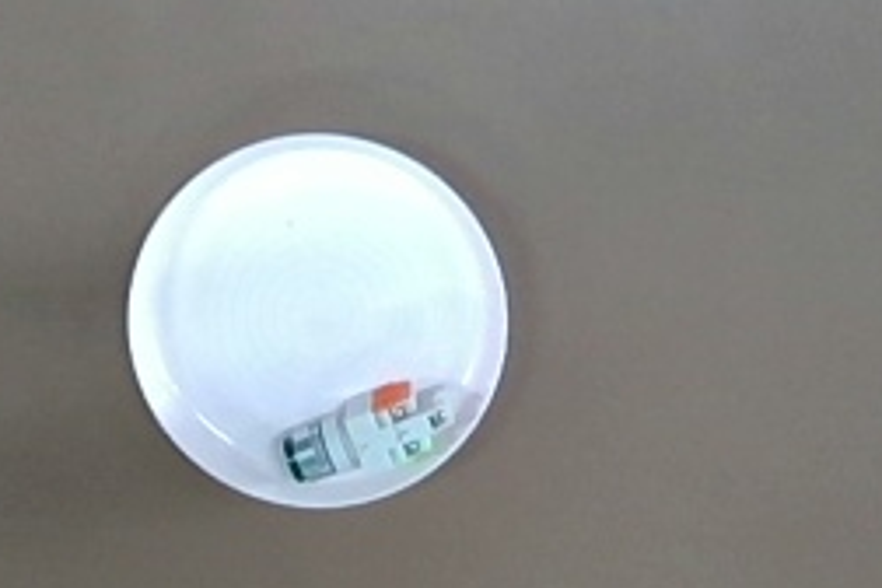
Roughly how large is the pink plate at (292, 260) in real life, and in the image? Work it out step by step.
Actual size ≈ 18.6 cm
Edges: (127, 322), (509, 322)
Size in the image = 509 − 127 = 382 px
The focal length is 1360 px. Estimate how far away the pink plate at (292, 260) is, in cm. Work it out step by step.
Depth = focal length × actual size ÷ size in the image = 1360 × 18.6 ÷ 382 = 66.2 cm
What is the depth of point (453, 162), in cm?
66.9
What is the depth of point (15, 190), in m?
0.673
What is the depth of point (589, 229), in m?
0.671
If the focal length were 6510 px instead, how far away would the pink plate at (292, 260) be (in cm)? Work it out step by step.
Depth = focal length × actual size ÷ size in the image = 6510 × 18.6 ÷ 382 = 317.0 cm
